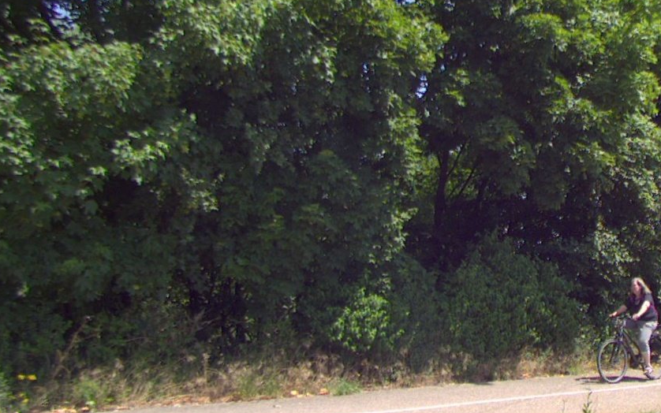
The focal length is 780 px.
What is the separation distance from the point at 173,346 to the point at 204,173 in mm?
2347

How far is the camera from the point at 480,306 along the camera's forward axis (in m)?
12.5

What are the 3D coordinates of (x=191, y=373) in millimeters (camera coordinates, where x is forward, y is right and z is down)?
(10604, -1832, 2141)

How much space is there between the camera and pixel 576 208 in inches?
593

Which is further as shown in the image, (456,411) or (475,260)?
(475,260)

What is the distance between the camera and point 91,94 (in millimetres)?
9357

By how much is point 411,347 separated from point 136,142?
4945 millimetres

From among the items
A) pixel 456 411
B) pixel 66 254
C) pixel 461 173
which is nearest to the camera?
pixel 456 411

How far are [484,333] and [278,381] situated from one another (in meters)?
3.68

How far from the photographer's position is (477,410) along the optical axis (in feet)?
30.1

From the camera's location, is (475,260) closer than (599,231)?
No

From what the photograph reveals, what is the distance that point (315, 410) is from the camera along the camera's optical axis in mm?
9339

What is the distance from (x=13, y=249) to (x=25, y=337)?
113 centimetres

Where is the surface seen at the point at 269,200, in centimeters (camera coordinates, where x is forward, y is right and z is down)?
(1070, -78, -6)

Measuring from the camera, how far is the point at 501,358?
12700 millimetres

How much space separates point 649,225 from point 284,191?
7.48 metres

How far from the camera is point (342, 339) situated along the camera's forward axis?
443 inches

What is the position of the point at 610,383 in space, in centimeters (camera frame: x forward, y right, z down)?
(1159, 435, 263)

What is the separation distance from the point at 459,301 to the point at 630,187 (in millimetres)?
4615

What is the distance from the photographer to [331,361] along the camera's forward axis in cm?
1140

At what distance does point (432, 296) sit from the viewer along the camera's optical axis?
39.9 feet

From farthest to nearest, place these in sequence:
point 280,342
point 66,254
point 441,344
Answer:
point 441,344 → point 280,342 → point 66,254
